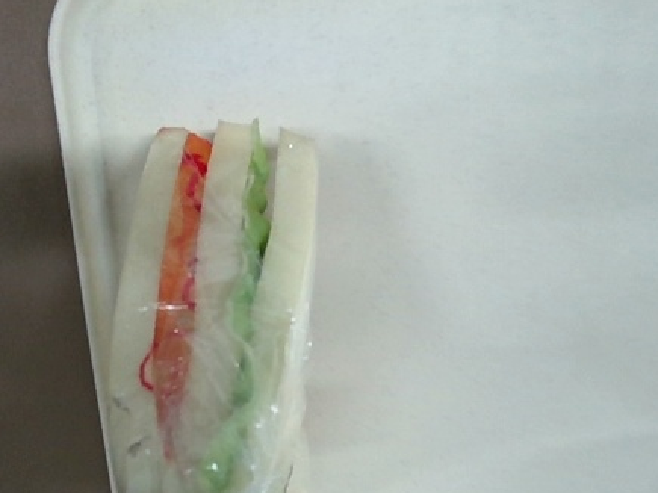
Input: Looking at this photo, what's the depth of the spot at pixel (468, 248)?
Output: about 23.0 centimeters
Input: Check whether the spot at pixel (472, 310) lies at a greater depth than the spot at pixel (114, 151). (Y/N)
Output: Y
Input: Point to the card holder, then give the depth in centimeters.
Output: not in frame
